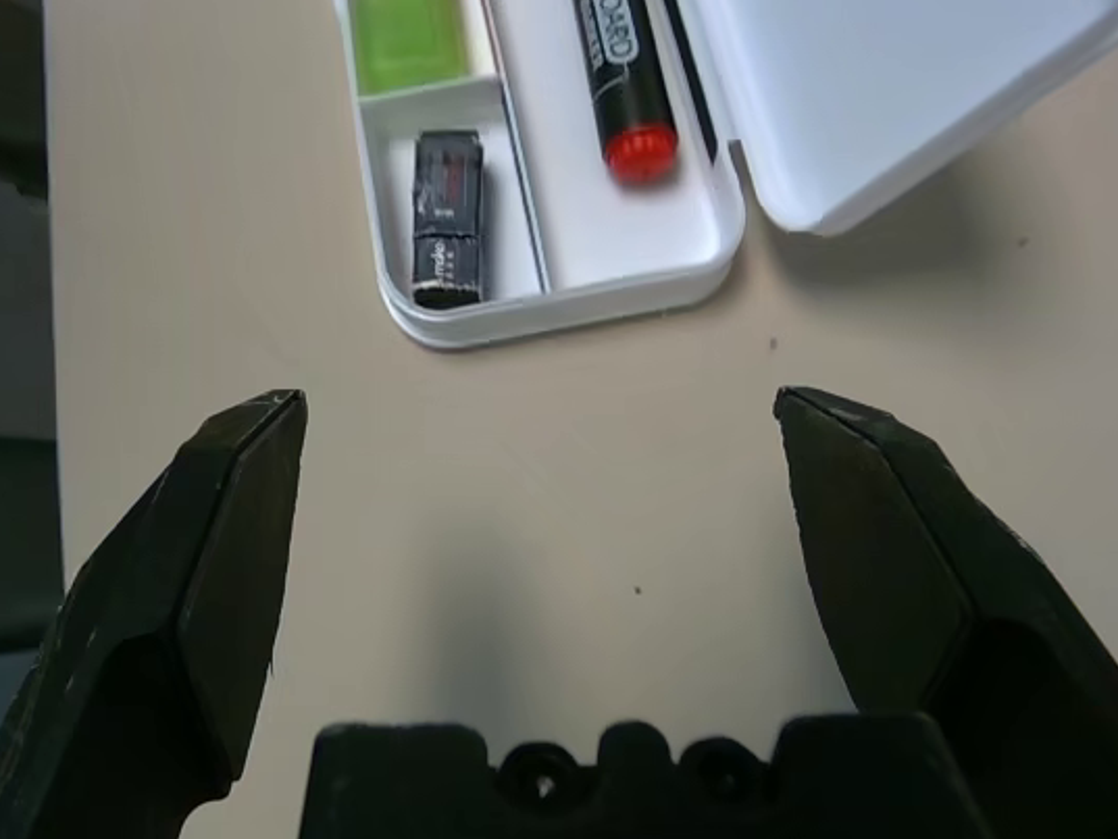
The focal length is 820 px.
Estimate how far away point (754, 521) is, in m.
0.181
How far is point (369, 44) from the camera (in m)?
0.211
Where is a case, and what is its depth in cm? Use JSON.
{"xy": [875, 17], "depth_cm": 16.4}
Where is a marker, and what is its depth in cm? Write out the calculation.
Pixel: (636, 121)
Edges: (580, 31), (649, 17)
Span in the image = sqrt((649 - 580)^2 + (31 - 17)^2) = 70 px
Actual span: about 1.7 cm
Distance from the camera = focal length * actual span / span in the image = 820 * 1.7 / 70 = 19.9 cm
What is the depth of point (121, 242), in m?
0.211
